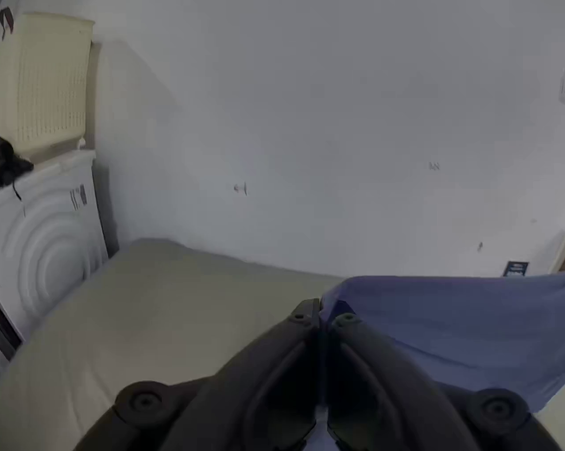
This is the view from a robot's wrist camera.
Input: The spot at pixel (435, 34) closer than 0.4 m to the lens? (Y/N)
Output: N
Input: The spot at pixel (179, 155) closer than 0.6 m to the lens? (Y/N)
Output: N
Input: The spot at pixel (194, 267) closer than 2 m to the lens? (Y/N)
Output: Y
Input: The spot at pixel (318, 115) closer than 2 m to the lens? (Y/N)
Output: Y
